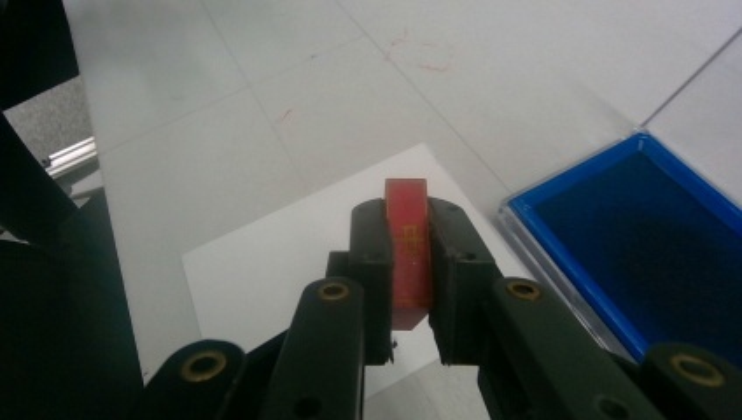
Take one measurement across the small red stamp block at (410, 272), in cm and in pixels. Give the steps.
Actual size ≈ 4.0 cm
Edge pixels: (405, 180), (414, 326)
Size in pixels = √((414 - 405)² + (326 - 180)²) = 146 px
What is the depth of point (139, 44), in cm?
29.4
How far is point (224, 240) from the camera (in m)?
0.204
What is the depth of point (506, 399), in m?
0.065
